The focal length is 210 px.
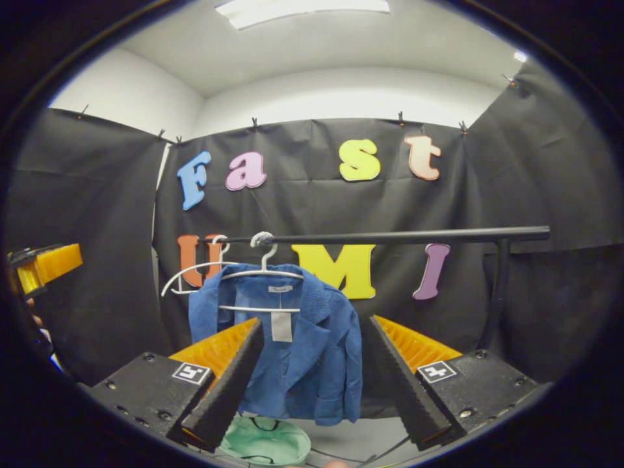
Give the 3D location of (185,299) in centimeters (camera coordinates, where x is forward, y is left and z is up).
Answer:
(88.7, 66.0, -38.4)

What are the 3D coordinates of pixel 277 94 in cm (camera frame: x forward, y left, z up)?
(144.5, 30.6, 141.7)

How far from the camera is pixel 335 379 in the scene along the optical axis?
15.42 inches

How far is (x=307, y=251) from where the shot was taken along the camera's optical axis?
85.4 centimetres

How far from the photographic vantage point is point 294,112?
4.551 ft

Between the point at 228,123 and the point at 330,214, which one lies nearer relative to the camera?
the point at 330,214

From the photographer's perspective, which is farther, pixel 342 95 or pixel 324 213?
pixel 342 95

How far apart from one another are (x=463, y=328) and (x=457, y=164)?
0.990 meters

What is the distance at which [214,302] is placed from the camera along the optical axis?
38.0 centimetres

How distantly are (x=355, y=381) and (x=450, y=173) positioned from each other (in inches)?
43.25

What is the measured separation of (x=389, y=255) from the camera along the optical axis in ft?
2.735

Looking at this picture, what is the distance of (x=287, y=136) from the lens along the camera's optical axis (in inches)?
37.34

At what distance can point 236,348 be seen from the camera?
0.106 metres

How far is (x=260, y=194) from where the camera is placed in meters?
0.911

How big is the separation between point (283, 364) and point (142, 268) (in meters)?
0.871

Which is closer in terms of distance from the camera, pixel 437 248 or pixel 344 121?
pixel 437 248

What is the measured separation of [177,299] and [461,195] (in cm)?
162.2

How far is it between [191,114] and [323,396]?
7.949 feet

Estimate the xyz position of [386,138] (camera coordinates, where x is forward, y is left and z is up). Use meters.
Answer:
(0.916, -0.380, 0.561)

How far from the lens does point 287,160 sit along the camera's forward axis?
3.052 ft

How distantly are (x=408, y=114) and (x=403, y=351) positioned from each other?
1396 mm
